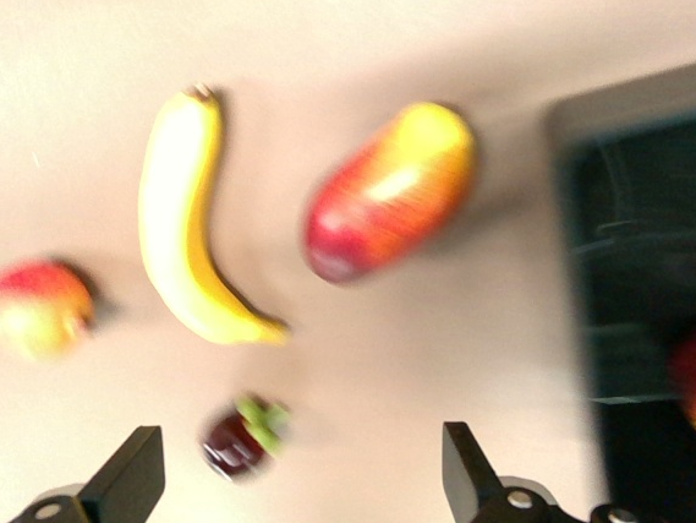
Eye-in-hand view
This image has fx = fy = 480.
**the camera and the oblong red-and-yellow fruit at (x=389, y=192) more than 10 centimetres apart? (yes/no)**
yes

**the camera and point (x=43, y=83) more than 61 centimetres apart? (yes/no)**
no

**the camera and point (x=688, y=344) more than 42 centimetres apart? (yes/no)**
no

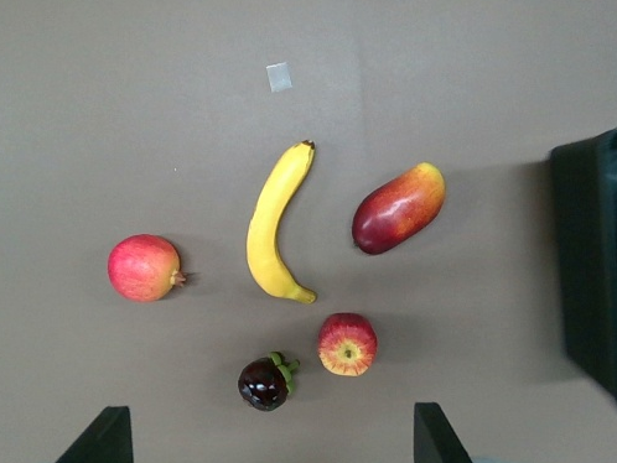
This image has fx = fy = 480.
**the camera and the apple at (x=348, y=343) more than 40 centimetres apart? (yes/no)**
yes

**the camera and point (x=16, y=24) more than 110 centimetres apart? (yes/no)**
no

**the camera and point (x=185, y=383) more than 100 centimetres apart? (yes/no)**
no

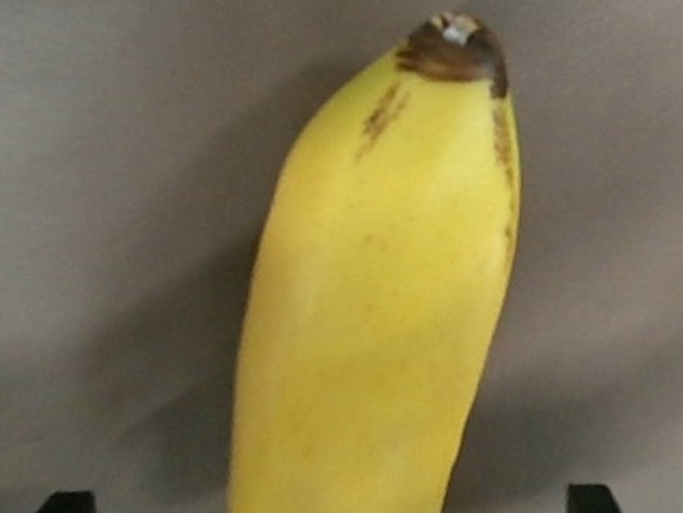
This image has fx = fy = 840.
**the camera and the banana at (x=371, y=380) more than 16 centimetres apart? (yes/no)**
no

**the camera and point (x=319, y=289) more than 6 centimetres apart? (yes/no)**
yes

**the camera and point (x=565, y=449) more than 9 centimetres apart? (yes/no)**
yes

